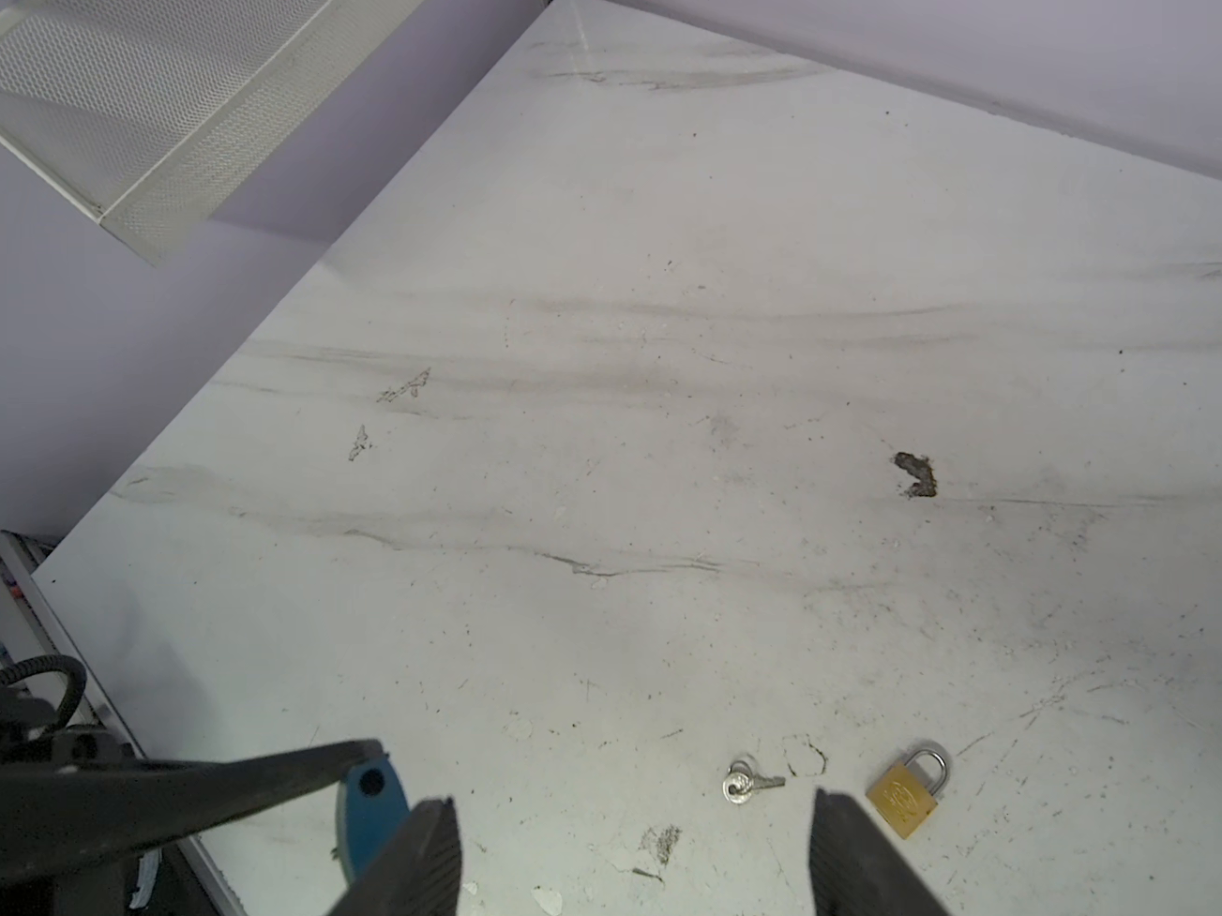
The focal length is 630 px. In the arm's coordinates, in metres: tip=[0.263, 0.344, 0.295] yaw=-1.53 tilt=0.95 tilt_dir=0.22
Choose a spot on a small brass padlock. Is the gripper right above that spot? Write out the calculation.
Small brass padlock: at (902, 793)
Going straight down, the gripper lands at: (745, 808)
Error right in the image ≈ 0.078 m
Error up in the image ≈ 0.006 m
Image right, in the arm's axes = (cos(yaw), sin(yaw)) = (cos(-1.53), sin(-1.53)) = (0.041, -0.999)
Image up, in the arm's axes = (-sin(yaw), cos(yaw)) = (0.999, 0.041)
Move = error right × image right + error up × image up = 0.078 × (0.041, -0.999) + 0.006 × (0.999, 0.041) = (0.009, -0.078) m
Target = tip + move = (0.263, 0.344) + (0.009, -0.078) = (0.272, 0.266) m
Length of the move = √(0.009² + (-0.078)²) = 0.079 m
Lined up (within 0.02 m)? 0.079 ≥ 0.02, so no
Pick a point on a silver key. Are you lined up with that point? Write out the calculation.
Silver key: at (740, 785)
Going straight down, the gripper lands at: (745, 808)
Error right in the image ≈ -0.002 m
Error up in the image ≈ 0.010 m
Image right, in the arm's axes = (cos(yaw), sin(yaw)) = (cos(-1.53), sin(-1.53)) = (0.041, -0.999)
Image up, in the arm's axes = (-sin(yaw), cos(yaw)) = (0.999, 0.041)
Move = error right × image right + error up × image up = -0.002 × (0.041, -0.999) + 0.010 × (0.999, 0.041) = (0.010, 0.002) m
Target = tip + move = (0.263, 0.344) + (0.010, 0.002) = (0.273, 0.346) m
Length of the move = √(0.010² + 0.002²) = 0.010 m
Lined up (within 0.02 m)? 0.010 < 0.02, so yes
